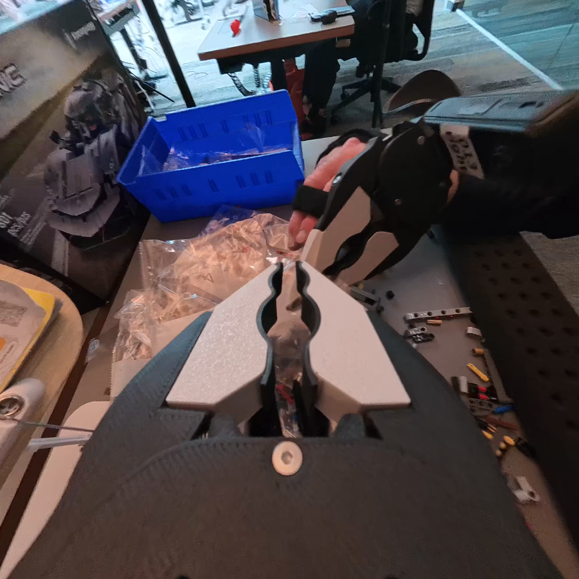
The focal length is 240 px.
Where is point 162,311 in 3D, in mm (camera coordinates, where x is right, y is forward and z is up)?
(-166, 317, -29)

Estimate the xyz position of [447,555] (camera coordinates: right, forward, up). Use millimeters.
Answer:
(25, 38, -42)

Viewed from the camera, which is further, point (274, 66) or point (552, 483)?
point (274, 66)

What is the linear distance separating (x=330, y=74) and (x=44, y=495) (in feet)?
6.635

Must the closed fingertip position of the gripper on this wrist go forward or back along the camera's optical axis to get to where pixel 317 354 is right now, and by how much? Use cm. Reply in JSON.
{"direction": "back", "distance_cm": 7.5}

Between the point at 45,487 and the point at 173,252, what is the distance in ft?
0.930

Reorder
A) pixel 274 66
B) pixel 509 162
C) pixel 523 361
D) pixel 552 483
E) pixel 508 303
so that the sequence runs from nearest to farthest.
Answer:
pixel 509 162 → pixel 552 483 → pixel 523 361 → pixel 508 303 → pixel 274 66

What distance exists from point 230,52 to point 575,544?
5.731ft

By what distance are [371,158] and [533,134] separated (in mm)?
81

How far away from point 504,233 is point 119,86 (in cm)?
65.4

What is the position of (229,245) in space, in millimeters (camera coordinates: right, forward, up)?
(-94, 378, 68)

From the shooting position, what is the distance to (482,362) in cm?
26.6

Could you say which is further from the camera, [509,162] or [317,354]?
[509,162]

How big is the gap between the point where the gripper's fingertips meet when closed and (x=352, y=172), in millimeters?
77

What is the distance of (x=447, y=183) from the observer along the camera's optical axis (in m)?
0.188

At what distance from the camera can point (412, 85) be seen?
0.412 metres

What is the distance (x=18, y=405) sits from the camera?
0.128 m

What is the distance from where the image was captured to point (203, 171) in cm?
37.1

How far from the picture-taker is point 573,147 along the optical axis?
0.343 ft

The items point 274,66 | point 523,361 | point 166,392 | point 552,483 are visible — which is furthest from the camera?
point 274,66

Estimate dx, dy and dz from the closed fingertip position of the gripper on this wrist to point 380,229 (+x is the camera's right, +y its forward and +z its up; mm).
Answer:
(70, 37, 31)

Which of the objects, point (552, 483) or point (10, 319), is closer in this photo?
point (10, 319)

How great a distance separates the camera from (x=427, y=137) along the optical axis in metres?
0.169

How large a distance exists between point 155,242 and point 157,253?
0.043ft

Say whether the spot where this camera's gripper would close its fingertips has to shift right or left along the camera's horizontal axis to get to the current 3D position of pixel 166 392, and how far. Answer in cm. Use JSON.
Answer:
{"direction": "left", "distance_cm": 3.4}

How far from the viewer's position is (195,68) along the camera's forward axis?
296.6 centimetres

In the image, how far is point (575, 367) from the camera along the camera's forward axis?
9.15 inches
